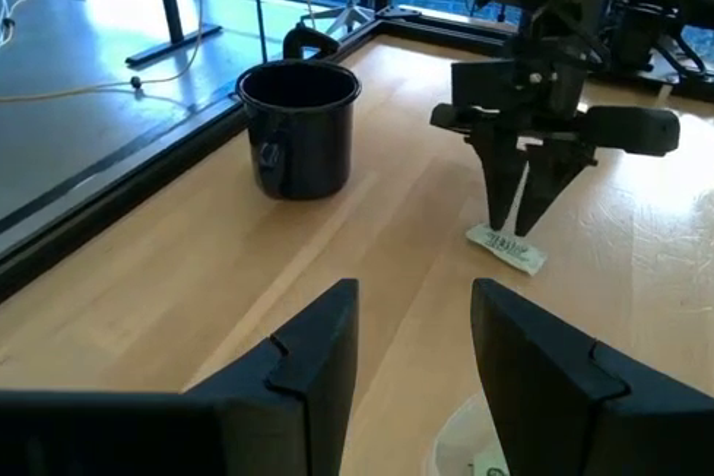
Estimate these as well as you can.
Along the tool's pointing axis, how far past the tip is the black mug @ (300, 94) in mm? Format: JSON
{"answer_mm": 349}
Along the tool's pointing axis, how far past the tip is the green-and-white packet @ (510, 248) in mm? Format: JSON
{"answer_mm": 250}
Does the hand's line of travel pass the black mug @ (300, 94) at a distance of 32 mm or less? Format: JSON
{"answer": false}
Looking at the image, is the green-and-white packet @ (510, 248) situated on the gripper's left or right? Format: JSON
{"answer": "right"}
